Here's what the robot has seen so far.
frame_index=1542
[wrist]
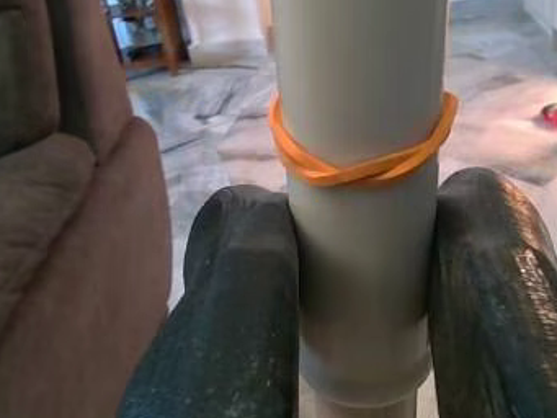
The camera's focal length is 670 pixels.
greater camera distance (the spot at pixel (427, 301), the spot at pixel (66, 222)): spot at pixel (66, 222)
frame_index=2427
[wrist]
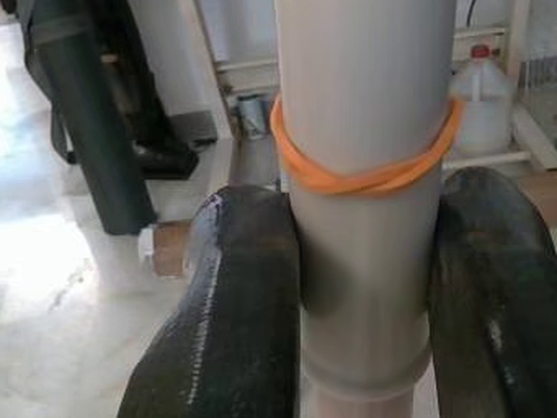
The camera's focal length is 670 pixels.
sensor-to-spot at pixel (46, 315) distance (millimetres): 1269
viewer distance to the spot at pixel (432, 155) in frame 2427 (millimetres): 78
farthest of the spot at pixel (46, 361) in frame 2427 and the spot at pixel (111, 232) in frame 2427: spot at pixel (111, 232) in frame 2427
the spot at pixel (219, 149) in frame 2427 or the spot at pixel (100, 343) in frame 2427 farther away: spot at pixel (219, 149) in frame 2427
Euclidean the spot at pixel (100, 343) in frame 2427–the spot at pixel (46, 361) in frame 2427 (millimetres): 93
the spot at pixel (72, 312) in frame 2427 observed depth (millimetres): 1266
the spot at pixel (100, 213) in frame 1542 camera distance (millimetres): 930
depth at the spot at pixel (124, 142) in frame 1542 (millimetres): 1068
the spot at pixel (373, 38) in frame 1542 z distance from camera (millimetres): 69
